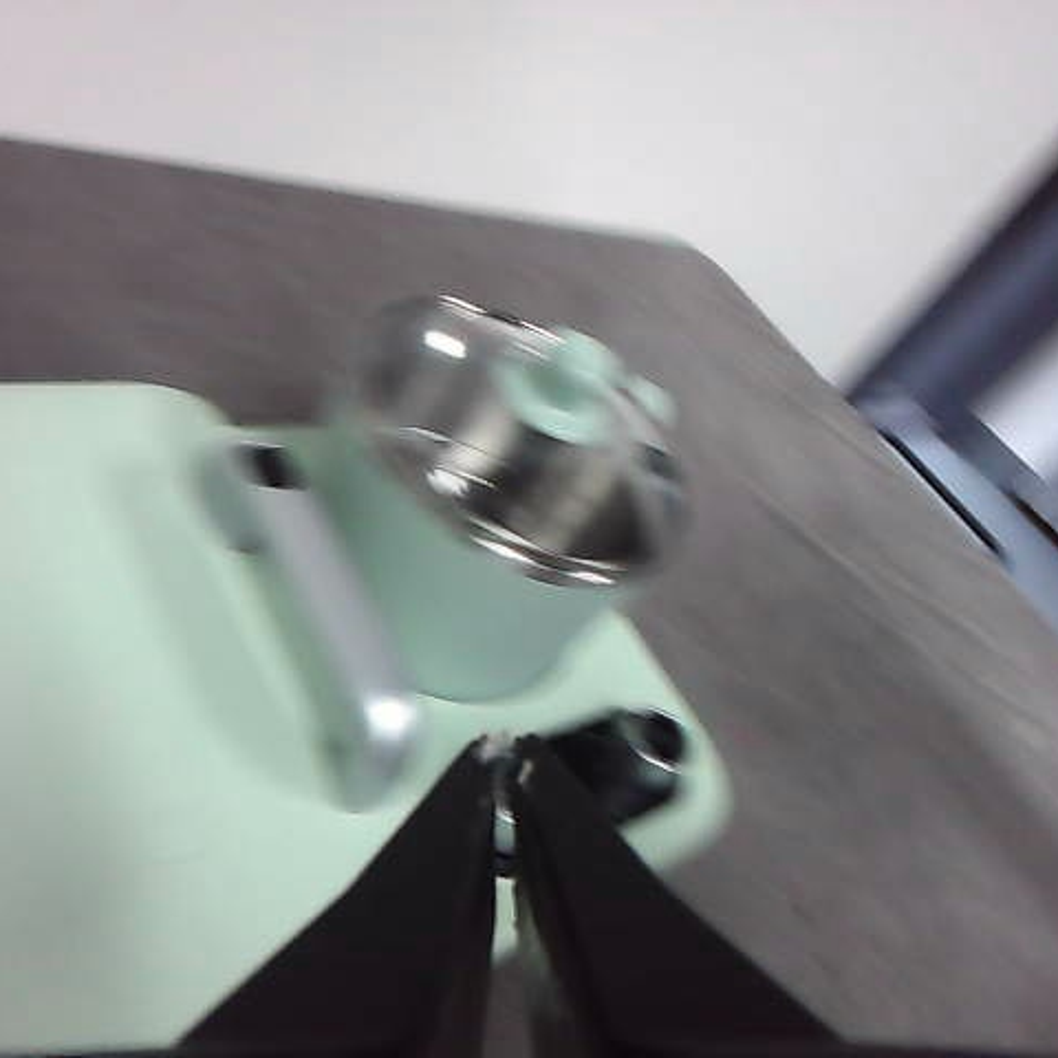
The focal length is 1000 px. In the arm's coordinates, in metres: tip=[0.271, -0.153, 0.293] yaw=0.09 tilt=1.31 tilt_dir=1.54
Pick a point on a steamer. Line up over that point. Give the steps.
Steamer: pixel (488, 583)
Going straight down, the gripper lands: below the picture
Offset right in the picture ≈ 0.052 m
Offset up in the picture ≈ 0.202 m
Picture right, in the arm's axes = (cos(yaw), sin(yaw)) = (cos(0.09), sin(0.09)) = (0.996, 0.090)
Picture up, in the arm's axes = (-sin(yaw), cos(yaw)) = (-0.090, 0.996)
Move = offset right * picture right + offset up * picture up = 0.052 * (0.996, 0.090) + 0.202 * (-0.090, 0.996) = (0.034, 0.206) m
New position = tip + move = (0.271, -0.153) + (0.034, 0.206) = (0.305, 0.053) m
Length of the move = sqrt(0.034^2 + 0.206^2) = 0.209 m
Already lined up (within 0.02 m)? 0.209 >= 0.02, so no
